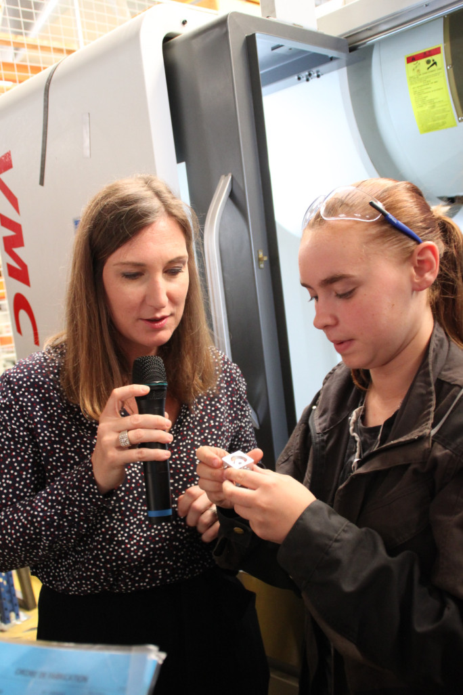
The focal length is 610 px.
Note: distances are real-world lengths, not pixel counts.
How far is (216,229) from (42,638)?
98 cm

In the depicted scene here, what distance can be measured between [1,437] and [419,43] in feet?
5.02

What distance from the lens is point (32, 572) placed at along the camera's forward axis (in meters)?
1.22

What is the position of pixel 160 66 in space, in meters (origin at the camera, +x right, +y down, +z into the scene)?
(-0.19, -0.74, 1.61)

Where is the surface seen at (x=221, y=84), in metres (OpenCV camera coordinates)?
(-0.03, -0.66, 1.54)

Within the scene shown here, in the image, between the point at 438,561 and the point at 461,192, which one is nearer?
the point at 438,561

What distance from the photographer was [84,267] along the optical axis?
1.23 meters

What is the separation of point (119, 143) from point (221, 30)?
15.7 inches

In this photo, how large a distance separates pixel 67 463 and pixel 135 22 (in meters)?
1.15

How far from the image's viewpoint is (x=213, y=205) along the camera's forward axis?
60.6 inches

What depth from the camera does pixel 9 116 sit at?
6.76 ft

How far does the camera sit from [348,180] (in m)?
2.02

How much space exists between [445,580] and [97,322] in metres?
0.78

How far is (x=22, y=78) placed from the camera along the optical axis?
2467 mm

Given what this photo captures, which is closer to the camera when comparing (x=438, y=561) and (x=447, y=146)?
(x=438, y=561)

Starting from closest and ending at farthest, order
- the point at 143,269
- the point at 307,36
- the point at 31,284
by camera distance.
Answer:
the point at 143,269 < the point at 307,36 < the point at 31,284

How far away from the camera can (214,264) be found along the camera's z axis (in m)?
1.53

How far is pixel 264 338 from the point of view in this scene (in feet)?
5.38

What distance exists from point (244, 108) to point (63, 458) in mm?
963

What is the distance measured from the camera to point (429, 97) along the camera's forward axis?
179 centimetres

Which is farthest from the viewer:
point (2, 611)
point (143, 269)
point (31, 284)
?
point (2, 611)

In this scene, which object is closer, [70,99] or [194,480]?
[194,480]

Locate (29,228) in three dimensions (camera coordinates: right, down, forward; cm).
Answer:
(-68, -40, 206)
